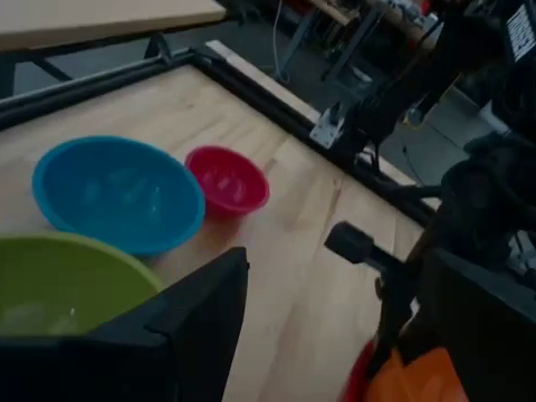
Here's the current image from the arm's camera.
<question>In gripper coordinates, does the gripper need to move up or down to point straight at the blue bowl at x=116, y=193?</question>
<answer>You'd move down.</answer>
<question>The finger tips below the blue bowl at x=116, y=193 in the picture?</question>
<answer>Yes.</answer>
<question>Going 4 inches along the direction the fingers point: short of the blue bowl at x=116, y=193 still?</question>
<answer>Yes</answer>
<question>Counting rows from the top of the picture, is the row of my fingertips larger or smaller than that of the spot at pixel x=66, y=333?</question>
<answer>The row number is smaller for the fingertips.</answer>
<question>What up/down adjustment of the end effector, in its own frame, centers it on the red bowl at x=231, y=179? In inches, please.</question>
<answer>The gripper should go 3.5 inches down.</answer>
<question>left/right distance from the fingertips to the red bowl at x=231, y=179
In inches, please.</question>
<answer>It's 5.0 inches left.</answer>
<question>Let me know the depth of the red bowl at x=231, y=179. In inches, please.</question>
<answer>I'd estimate 20.5 inches.</answer>
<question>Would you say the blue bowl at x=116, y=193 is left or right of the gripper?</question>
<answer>From what I can see, left.</answer>
